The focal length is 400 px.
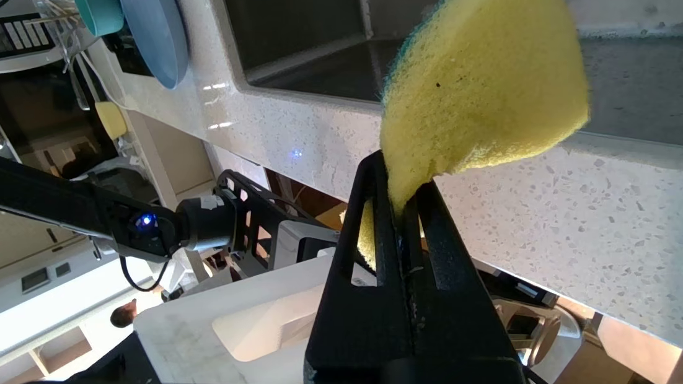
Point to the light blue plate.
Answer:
(152, 15)

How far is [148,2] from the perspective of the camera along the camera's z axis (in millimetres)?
554

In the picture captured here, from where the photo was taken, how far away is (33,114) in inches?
47.41

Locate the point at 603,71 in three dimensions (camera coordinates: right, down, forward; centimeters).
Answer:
(18.9, -8.7, 27.7)

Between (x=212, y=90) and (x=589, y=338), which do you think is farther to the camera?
(x=589, y=338)

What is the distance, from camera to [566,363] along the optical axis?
1091 millimetres

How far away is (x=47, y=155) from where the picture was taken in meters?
1.262

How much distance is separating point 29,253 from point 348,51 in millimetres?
3550

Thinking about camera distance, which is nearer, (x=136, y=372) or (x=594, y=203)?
(x=594, y=203)

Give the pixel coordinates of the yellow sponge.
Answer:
(483,77)

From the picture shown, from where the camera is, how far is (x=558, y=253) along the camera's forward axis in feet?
0.756

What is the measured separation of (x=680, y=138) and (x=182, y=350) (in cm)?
35.5

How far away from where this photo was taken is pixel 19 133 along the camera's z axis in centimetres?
119.9

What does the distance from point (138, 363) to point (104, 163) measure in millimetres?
1206

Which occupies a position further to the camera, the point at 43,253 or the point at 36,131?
the point at 43,253

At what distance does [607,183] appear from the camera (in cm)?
19.3

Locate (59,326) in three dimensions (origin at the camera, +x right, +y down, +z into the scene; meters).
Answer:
(-2.197, 1.052, 3.191)

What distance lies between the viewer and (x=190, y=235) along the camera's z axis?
2.094ft

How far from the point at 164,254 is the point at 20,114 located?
942 mm
